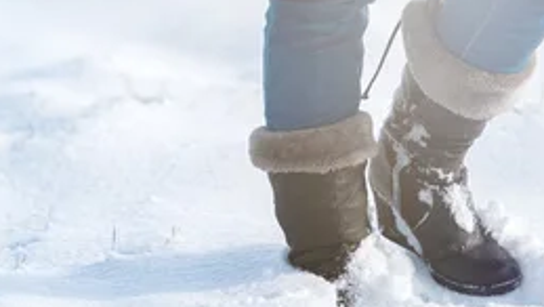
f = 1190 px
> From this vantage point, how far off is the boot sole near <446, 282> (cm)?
Its depth is about 137.3 cm.
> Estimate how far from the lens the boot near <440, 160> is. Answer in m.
1.391 m, roughly.
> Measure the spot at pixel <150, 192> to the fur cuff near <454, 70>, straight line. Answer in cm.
~48.2 cm
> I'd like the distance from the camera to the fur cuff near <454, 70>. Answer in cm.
Looks like 132.4 cm.
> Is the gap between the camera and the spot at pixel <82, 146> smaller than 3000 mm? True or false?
true
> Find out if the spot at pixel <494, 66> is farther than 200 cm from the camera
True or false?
false
